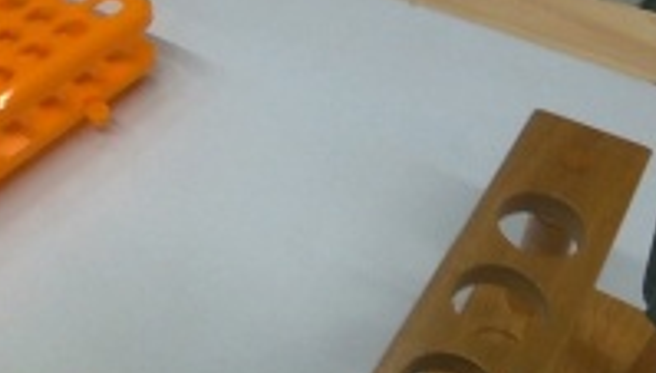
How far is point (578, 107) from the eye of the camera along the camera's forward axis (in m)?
0.366

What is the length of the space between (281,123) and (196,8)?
11.7 centimetres

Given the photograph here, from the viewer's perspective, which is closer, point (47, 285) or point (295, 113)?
point (47, 285)

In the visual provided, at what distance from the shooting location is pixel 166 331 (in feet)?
0.892

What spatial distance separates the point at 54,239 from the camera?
0.300 metres

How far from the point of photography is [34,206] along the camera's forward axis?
31.2 cm

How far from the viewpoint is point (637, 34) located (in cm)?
44.3

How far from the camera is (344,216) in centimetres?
31.3

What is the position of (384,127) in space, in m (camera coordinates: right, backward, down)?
(0.026, -0.353, -0.029)

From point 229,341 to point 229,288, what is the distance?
23 mm

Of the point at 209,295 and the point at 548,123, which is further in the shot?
the point at 209,295

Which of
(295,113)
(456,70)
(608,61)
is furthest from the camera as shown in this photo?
(608,61)

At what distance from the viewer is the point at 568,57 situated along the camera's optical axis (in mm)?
392

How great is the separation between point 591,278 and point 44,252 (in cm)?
21.3

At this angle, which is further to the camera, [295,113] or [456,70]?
[456,70]

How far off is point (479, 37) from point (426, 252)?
154mm

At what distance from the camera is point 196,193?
0.320 m

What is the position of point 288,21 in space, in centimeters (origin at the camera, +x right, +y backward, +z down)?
(-2.4, -41.3, -9.6)

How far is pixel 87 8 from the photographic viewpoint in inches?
13.24

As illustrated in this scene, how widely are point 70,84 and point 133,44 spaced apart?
0.137 ft

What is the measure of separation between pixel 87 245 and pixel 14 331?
0.151 feet

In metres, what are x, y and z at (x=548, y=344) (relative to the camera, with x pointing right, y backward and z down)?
(0.050, -0.177, 0.036)

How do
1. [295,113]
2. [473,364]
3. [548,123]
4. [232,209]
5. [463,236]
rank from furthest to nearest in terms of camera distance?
1. [295,113]
2. [232,209]
3. [548,123]
4. [463,236]
5. [473,364]
